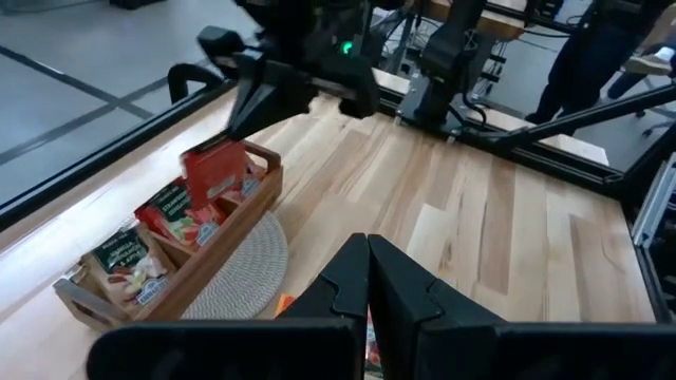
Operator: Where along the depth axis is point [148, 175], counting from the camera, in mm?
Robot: approx. 459 millimetres
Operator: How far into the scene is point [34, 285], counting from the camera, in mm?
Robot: approx. 330 millimetres
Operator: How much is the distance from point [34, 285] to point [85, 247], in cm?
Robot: approx. 5.3 centimetres
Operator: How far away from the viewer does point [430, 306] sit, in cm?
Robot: approx. 6.3 centimetres
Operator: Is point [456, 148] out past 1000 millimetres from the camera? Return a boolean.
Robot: false
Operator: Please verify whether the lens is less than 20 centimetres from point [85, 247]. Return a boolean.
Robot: false
